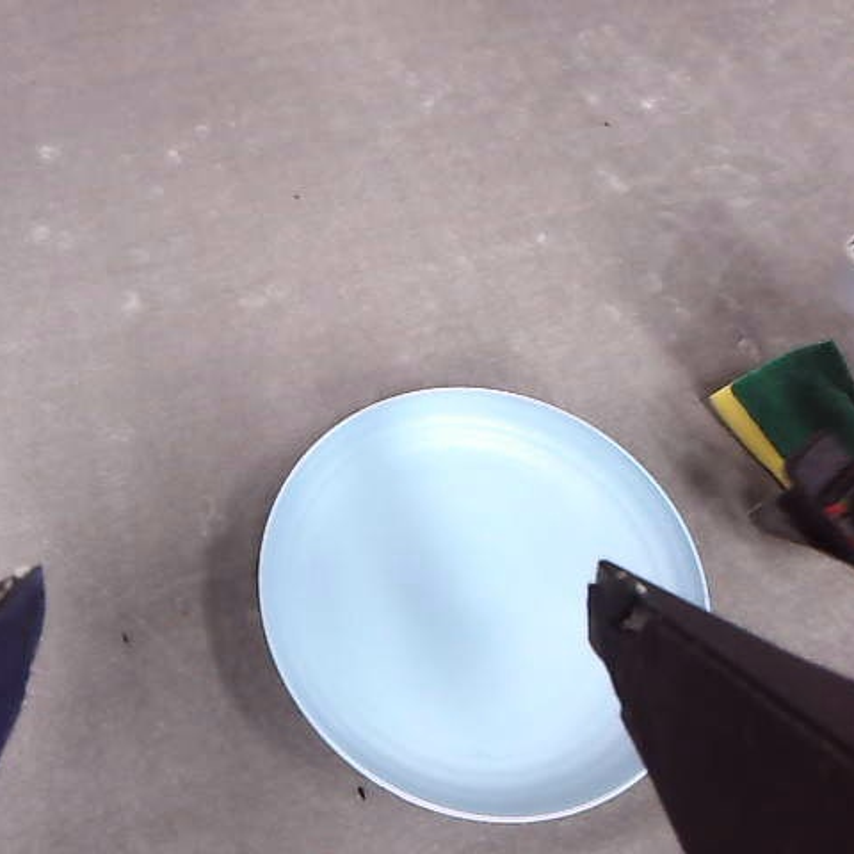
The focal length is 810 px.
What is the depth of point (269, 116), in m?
0.572
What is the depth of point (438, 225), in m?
0.522
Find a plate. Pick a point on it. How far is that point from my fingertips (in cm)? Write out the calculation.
Where the fingertips would meet: pixel (319, 591), depth ≈ 13.3 cm
Plate: pixel (438, 534), depth ≈ 40.0 cm
Ahead = object depth − fingertip depth = 40.0 − 13.3 = 26.7 cm
Right of the fingertips ≈ 5.9 cm
Down from the fingertips ≈ 2.6 cm
Total distance = √(ahead² + right² + down²) = √(26.7² + 5.9² + 2.6²) = 27.5 cm
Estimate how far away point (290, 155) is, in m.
0.551
